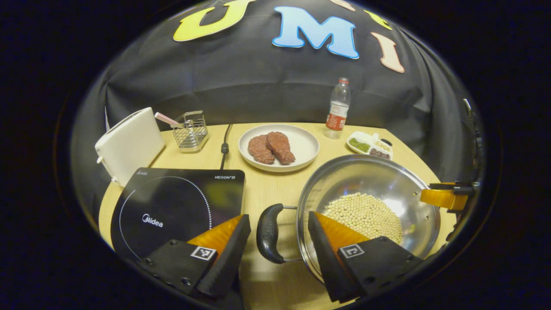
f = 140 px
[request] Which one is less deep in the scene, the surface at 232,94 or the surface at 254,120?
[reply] The surface at 232,94
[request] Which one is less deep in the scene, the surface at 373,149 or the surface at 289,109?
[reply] The surface at 373,149
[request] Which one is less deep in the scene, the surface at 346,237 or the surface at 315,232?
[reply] The surface at 346,237
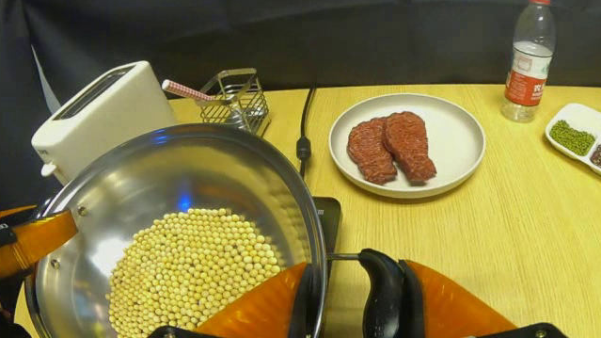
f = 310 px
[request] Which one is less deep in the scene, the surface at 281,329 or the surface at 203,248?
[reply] The surface at 281,329
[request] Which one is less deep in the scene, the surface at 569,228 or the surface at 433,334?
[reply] The surface at 433,334
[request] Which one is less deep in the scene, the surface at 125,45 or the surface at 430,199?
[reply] The surface at 430,199
